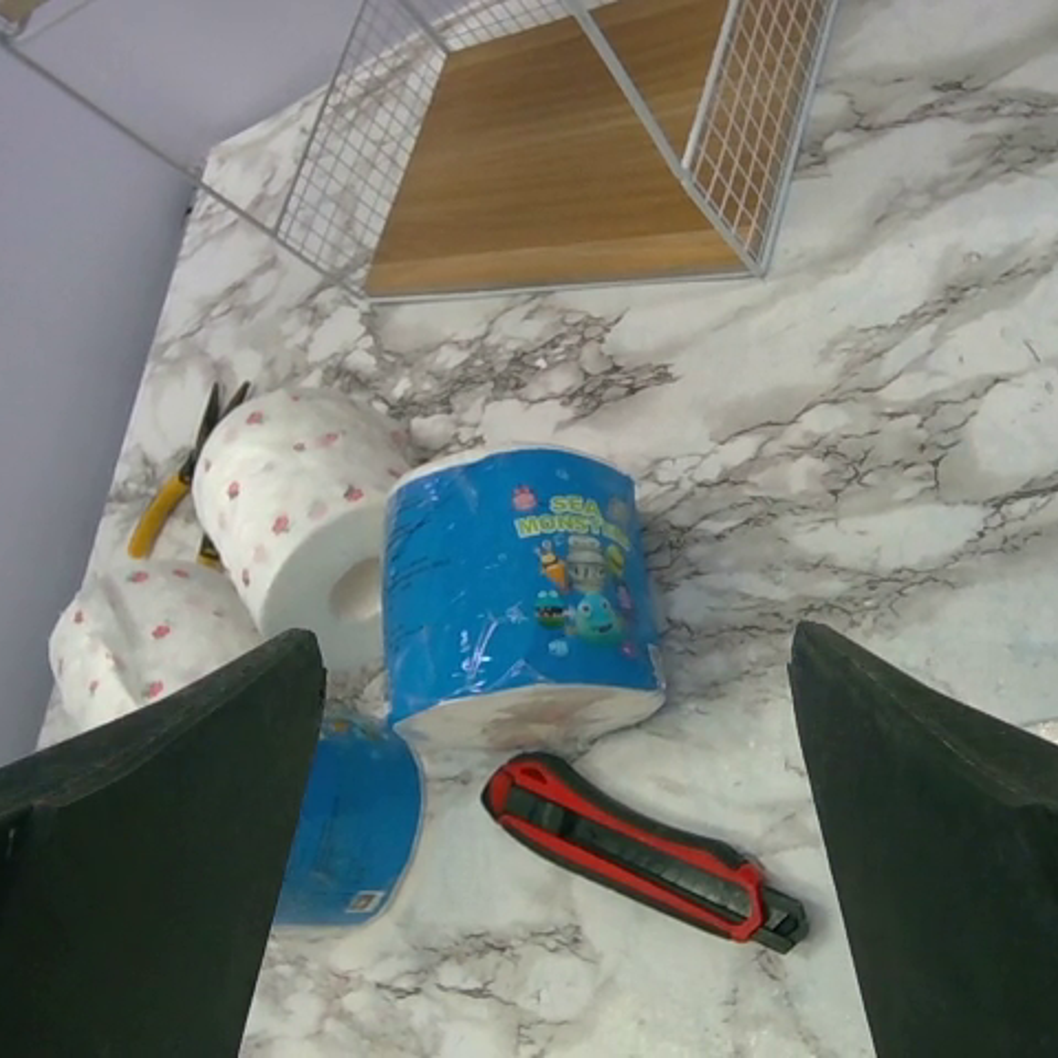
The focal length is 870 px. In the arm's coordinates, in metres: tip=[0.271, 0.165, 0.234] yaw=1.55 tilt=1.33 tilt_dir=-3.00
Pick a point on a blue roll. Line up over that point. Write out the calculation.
Blue roll: at (516, 596)
Spot straight below the gripper: (908, 782)
Gap right in the image ≈ -0.103 m
Gap up in the image ≈ 0.066 m
Image right, in the arm's axes = (cos(yaw), sin(yaw)) = (cos(1.55), sin(1.55)) = (0.021, 1.000)
Image up, in the arm's axes = (-sin(yaw), cos(yaw)) = (-1.000, 0.021)
Move = gap right × image right + gap up × image up = -0.103 × (0.021, 1.000) + 0.066 × (-1.000, 0.021) = (-0.068, -0.102) m
Target = tip + move = (0.271, 0.165) + (-0.068, -0.102) = (0.203, 0.063) m
Length of the move = √((-0.068)² + (-0.102)²) = 0.123 m
Lined up to begin with (within 0.02 m)? 0.123 ≥ 0.02, so no
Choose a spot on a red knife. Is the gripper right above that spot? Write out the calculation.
Red knife: at (686, 876)
Spot straight below the gripper: (908, 782)
Gap right in the image ≈ -0.086 m
Gap up in the image ≈ -0.029 m
Image right, in the arm's axes = (cos(yaw), sin(yaw)) = (cos(1.55), sin(1.55)) = (0.021, 1.000)
Image up, in the arm's axes = (-sin(yaw), cos(yaw)) = (-1.000, 0.021)
Move = gap right × image right + gap up × image up = -0.086 × (0.021, 1.000) + (-0.029) × (-1.000, 0.021) = (0.027, -0.087) m
Target = tip + move = (0.271, 0.165) + (0.027, -0.087) = (0.298, 0.078) m
Length of the move = √(0.027² + (-0.087)²) = 0.091 m
Lined up (within 0.02 m)? 0.091 ≥ 0.02, so no
